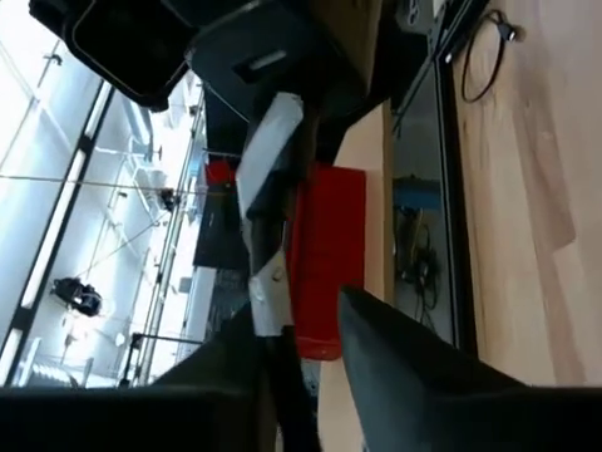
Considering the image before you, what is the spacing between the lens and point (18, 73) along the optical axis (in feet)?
10.407

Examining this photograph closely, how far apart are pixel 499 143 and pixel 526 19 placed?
0.412 ft

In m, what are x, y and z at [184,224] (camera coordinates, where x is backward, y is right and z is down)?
(-4.396, -1.279, -0.022)

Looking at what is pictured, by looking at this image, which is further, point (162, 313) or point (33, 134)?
point (162, 313)

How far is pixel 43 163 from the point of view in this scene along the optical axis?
3.440 meters

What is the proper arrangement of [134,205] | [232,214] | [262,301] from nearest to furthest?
[262,301] → [232,214] → [134,205]

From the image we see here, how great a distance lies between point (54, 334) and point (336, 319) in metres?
3.591

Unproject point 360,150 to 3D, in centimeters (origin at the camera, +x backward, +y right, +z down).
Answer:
(-135.8, 19.4, -25.0)

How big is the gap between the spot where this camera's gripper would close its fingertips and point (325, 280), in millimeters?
987

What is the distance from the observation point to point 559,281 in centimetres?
33.3

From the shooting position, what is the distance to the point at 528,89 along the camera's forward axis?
1.335 feet

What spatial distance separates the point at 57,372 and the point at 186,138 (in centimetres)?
264.8

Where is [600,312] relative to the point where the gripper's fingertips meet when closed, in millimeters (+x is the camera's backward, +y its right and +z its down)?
(-182, 204, 39)

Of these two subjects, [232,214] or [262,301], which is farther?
[232,214]

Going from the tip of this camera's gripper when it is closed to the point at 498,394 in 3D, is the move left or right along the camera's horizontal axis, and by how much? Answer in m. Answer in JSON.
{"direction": "right", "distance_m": 0.017}

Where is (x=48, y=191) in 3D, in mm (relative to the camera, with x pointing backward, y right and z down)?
(-3513, -2287, -314)

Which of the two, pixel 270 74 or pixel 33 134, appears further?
pixel 33 134

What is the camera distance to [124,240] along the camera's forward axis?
13.829 ft

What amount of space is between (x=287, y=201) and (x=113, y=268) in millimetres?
4484

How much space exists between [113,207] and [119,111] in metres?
1.038

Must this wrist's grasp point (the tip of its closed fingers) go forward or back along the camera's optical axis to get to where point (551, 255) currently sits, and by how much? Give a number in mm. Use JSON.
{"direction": "forward", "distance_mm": 236}

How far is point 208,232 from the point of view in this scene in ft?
9.615

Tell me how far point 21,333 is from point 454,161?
2.633 metres

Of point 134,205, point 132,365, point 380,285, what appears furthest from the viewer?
point 134,205

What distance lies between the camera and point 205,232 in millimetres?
2930

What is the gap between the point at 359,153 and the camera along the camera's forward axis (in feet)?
4.504

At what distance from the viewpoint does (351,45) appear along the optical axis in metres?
0.088
